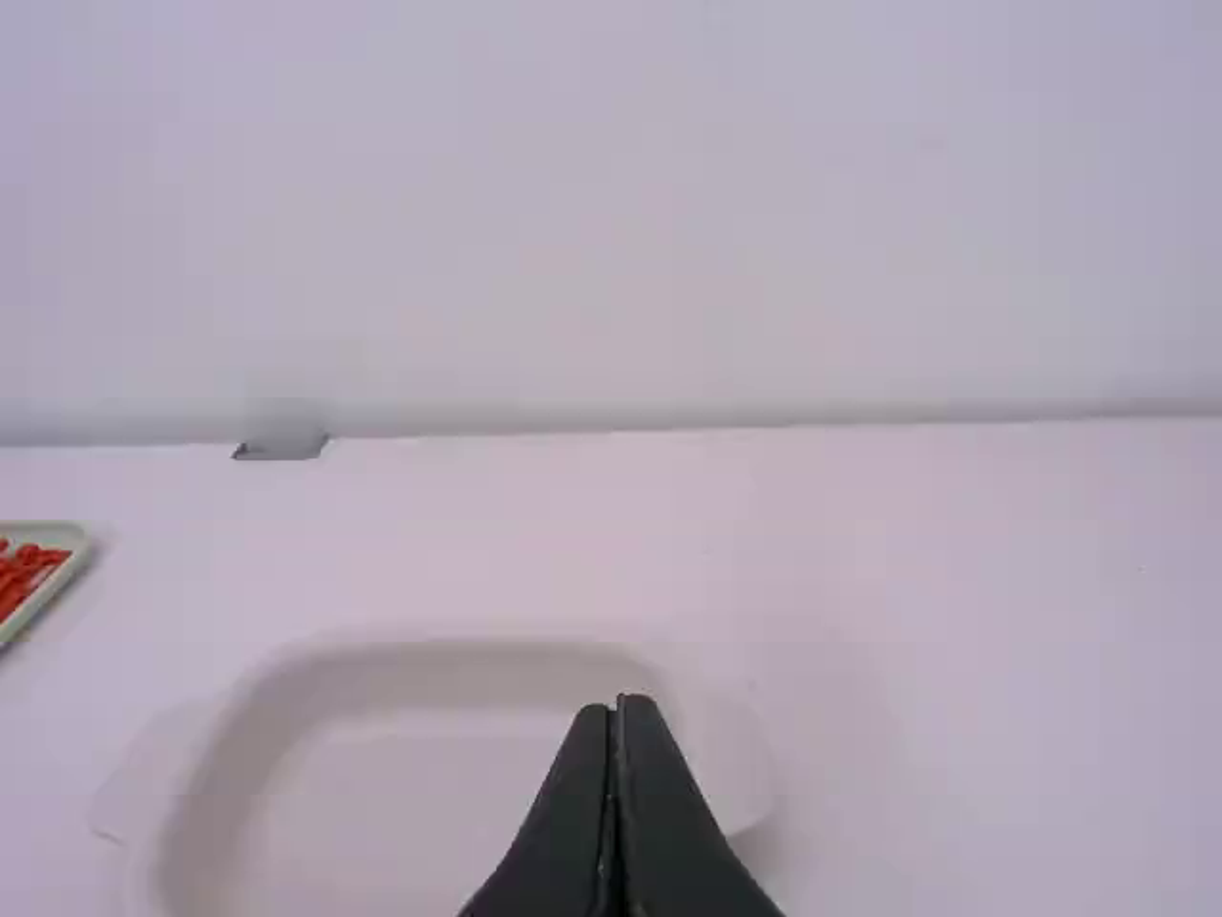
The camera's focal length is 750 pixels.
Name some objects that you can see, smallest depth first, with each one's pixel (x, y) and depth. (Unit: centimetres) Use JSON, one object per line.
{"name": "white plastic tray", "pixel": [369, 778], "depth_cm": 31.3}
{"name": "red chili pepper", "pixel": [10, 597], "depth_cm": 40.5}
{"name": "white plastic tray", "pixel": [67, 535], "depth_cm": 46.0}

